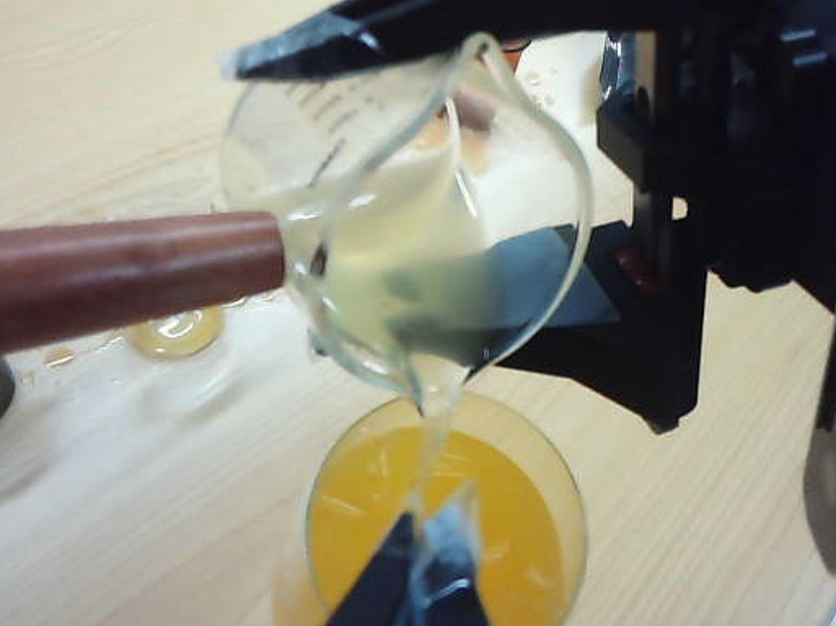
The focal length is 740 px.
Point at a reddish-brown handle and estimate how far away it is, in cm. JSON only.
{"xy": [123, 279], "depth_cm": 11.5}
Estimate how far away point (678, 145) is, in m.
0.156
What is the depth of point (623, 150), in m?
0.164
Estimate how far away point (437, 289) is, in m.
0.146
